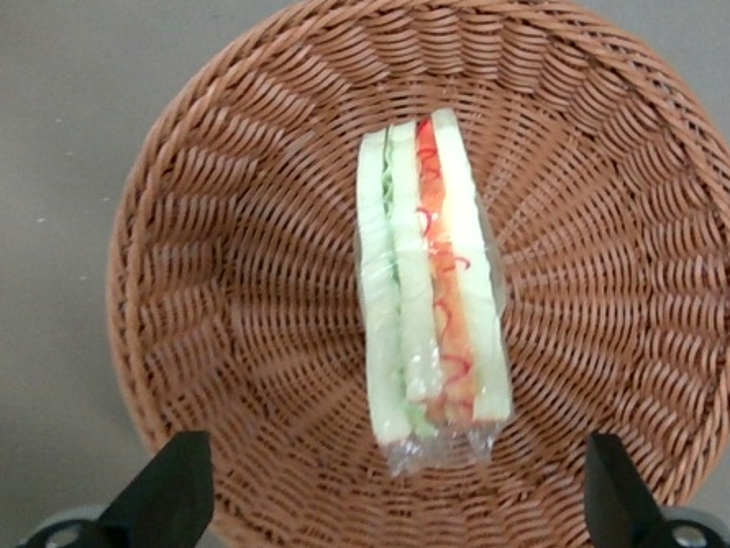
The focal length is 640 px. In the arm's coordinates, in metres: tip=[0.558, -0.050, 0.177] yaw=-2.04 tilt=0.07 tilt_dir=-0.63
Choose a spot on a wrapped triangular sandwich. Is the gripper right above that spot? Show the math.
Wrapped triangular sandwich: pixel (430, 291)
Spot straight below the gripper: (411, 386)
Offset right in the picture ≈ 0.007 m
Offset up in the picture ≈ 0.028 m
Picture right, in the arm's axes = (cos(yaw), sin(yaw)) = (cos(-2.04), sin(-2.04)) = (-0.452, -0.892)
Picture up, in the arm's axes = (-sin(yaw), cos(yaw)) = (0.892, -0.452)
Move = offset right × picture right + offset up × picture up = 0.007 × (-0.452, -0.892) + 0.028 × (0.892, -0.452) = (0.022, -0.019) m
New position = tip + move = (0.558, -0.050) + (0.022, -0.019) = (0.580, -0.069) m
Distance to move = √(0.022² + (-0.019)²) = 0.029 m
Lined up (within 0.02 m)? 0.029 ≥ 0.02, so no
